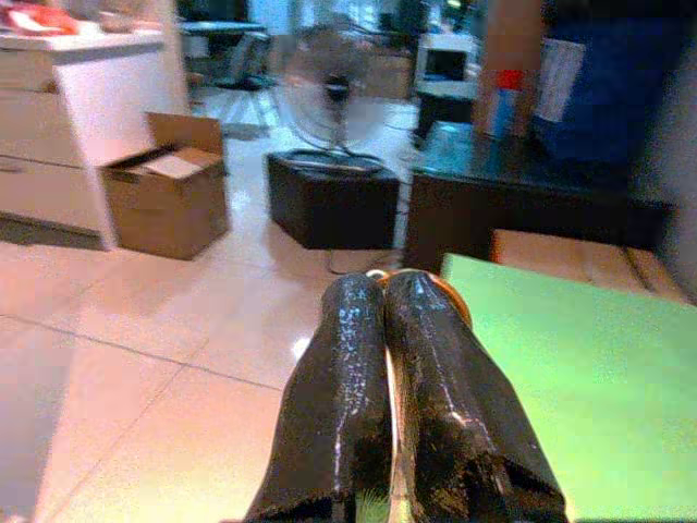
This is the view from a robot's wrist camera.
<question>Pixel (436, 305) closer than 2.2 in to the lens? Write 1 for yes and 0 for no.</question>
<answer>0</answer>
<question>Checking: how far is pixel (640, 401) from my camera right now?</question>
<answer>About 16.8 in</answer>
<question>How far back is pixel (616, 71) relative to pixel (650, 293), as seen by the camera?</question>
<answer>About 6.1 in</answer>
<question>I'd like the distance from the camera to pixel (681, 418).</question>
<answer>About 16.2 in</answer>
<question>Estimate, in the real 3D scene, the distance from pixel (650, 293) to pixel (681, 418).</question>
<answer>About 15.7 in</answer>
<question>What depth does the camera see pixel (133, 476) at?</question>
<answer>About 32.9 in</answer>
